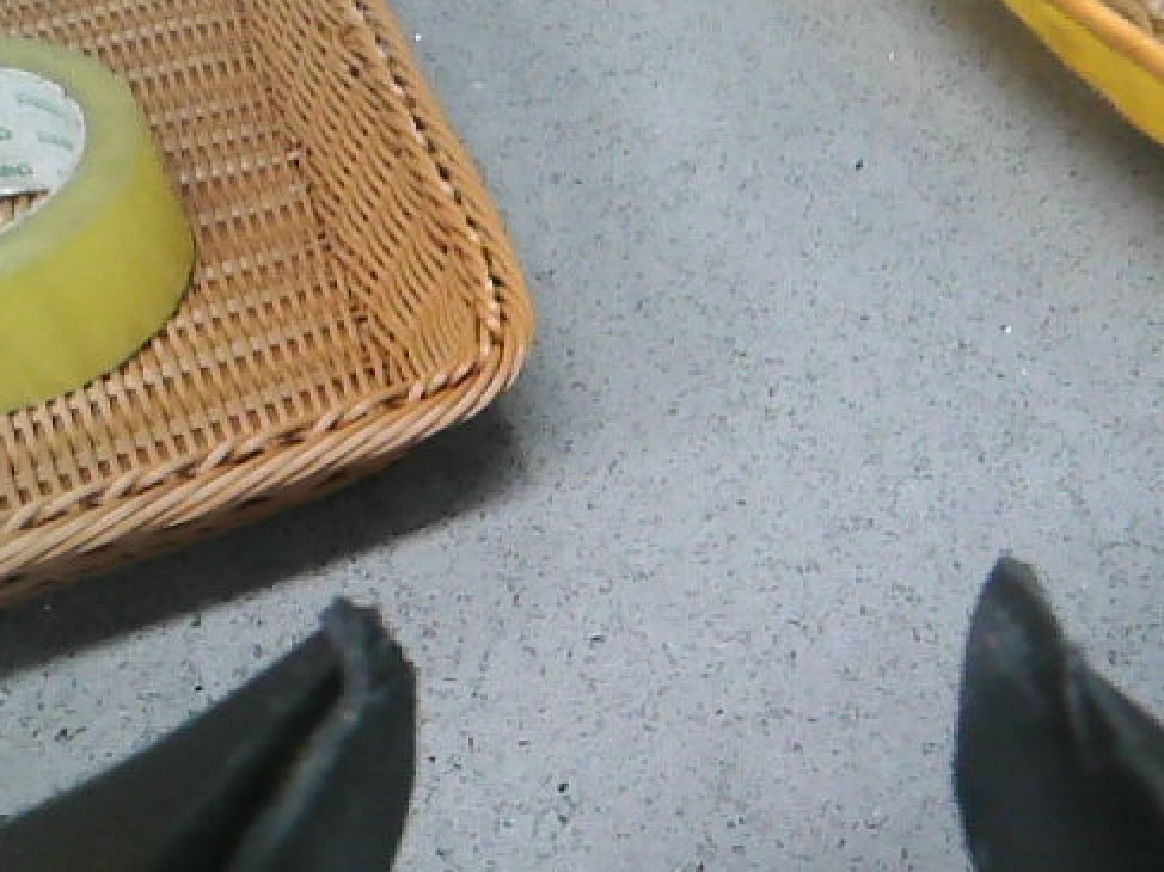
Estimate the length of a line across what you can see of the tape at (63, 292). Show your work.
Actual size ~ 10.4 cm
Edge pixels: (68, 51), (68, 390)
Size in pixels = 390 - 51 = 339 px
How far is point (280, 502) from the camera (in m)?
0.33
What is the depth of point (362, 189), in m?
0.38
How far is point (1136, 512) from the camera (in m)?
0.36
